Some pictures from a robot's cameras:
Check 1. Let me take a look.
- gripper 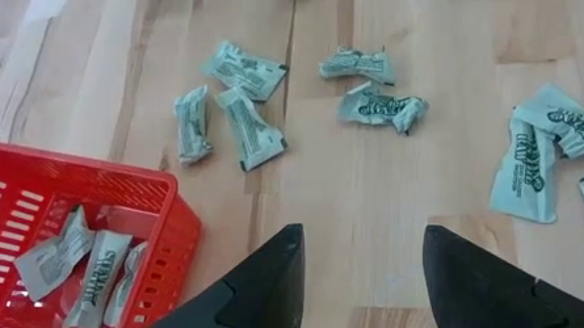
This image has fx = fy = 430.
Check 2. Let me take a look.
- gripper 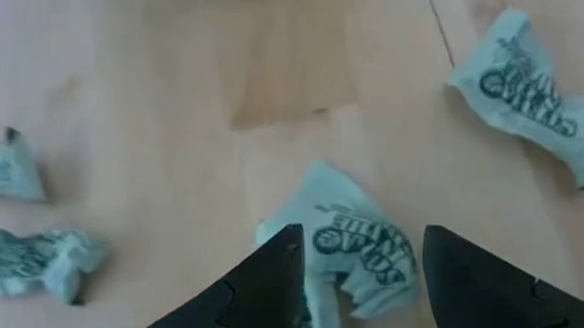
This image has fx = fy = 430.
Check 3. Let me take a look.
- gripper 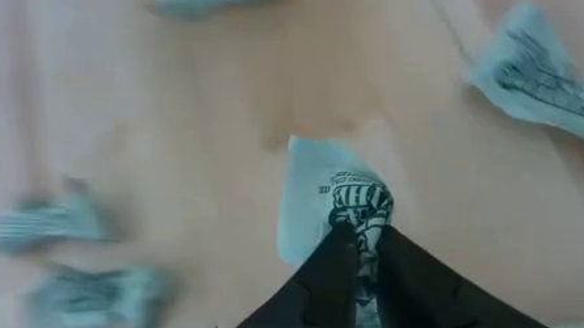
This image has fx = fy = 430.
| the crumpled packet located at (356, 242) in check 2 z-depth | 115mm. |
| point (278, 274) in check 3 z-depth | 139mm. |
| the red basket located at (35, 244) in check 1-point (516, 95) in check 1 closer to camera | Point (516, 95) in check 1. |
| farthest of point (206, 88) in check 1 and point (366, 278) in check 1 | Point (206, 88) in check 1. |
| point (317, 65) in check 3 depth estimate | 157mm. |
